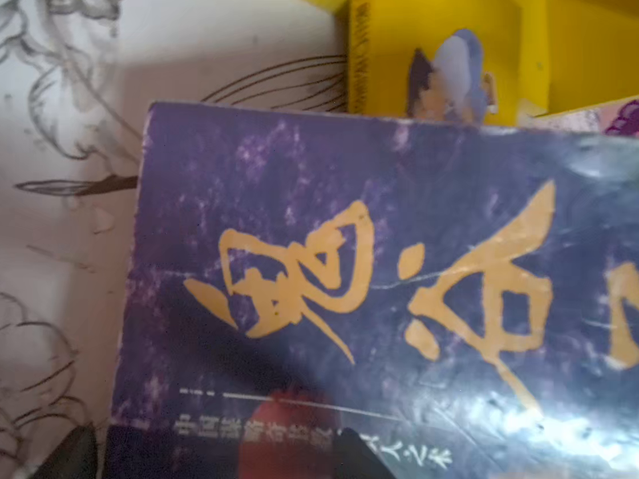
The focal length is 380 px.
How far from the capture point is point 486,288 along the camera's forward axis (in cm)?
10.8

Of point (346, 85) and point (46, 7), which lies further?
point (346, 85)

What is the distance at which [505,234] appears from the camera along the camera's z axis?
11.0cm

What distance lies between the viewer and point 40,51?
0.086m

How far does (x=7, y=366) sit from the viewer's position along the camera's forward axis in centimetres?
7.9

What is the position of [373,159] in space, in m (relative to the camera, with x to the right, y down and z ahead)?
(0.012, -0.019, 0.102)

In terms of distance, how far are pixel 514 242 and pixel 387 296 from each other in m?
0.034

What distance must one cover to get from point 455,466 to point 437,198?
0.060 meters

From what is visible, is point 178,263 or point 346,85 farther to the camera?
point 346,85

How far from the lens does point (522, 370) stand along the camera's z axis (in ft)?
0.360

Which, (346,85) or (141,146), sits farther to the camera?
(346,85)

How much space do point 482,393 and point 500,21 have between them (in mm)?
228

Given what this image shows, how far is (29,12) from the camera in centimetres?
8.4

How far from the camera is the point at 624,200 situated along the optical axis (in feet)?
0.392

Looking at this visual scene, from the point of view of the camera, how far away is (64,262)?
0.090 m

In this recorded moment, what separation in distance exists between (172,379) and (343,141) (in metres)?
0.068

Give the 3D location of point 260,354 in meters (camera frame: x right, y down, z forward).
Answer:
(-0.015, 0.025, 0.091)
